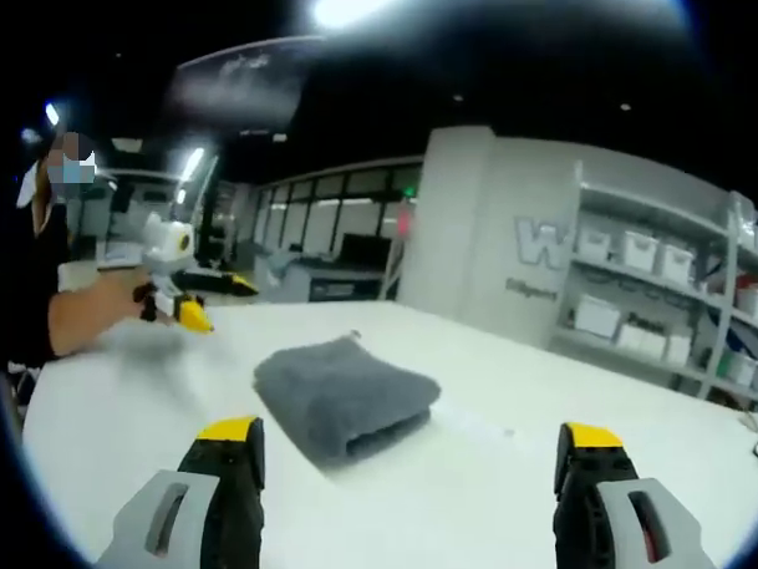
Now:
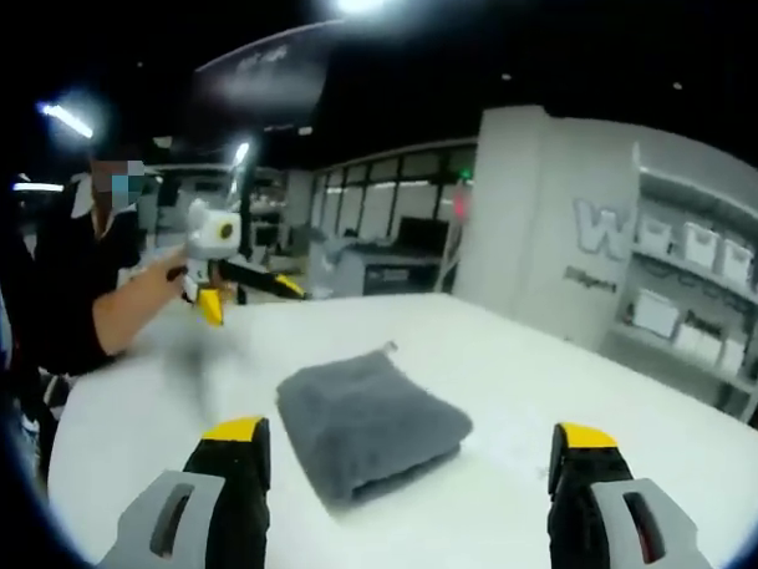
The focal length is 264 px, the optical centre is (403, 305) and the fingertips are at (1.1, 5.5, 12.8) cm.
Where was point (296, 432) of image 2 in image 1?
[280, 406]
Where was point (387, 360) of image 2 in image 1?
[355, 344]
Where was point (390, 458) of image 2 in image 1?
[377, 414]
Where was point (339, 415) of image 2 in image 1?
[320, 388]
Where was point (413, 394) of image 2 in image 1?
[385, 369]
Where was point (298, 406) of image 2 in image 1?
[278, 384]
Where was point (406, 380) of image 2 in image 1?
[376, 359]
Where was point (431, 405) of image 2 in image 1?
[403, 376]
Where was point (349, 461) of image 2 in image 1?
[341, 416]
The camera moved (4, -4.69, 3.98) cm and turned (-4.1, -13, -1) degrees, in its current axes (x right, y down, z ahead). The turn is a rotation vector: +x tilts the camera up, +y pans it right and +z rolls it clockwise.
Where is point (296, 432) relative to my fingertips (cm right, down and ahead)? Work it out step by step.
In image 1: (280, 406)
Lens distortion: too large to triangulate
Estimated depth ≈ 24.1 cm
Right of the camera ≈ -11.3 cm
Down from the camera ≈ 13.6 cm
From the fingertips = (right, down, depth) - fingertips = (-11.3, 13.6, 24.1) - (1.1, 5.5, 12.8) = (-12.4, 8.1, 11.3) cm
Between the fingers? no
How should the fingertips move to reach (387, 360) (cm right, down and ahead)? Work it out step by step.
In image 1: (355, 344)
Lens distortion: small
Corrected for the turn = (355, 344) rotated by (4.1, 13, 1) degrees = (415, 324)
Disparity in y = 324 - 360 = -36 px
Pixels from centre = 324 - 305 = 19 px
Depth = (focal length × move down - pixels from centre × move ahead) / disparity = (264 × (-4.69) - 19 × 3.98) / (-36) = (-1238.16 - 75.62) / (-36) = -1313.78 / (-36) = 36.5 cm
Right of the camera ≈ -2.2 cm
Down from the camera ≈ 7.8 cm
From the fingertips = (right, down, depth) - fingertips = (-2.2, 7.8, 36.5) - (1.1, 5.5, 12.8) = (-3.3, 2.3, 23.7) cm
Between the fingers? no
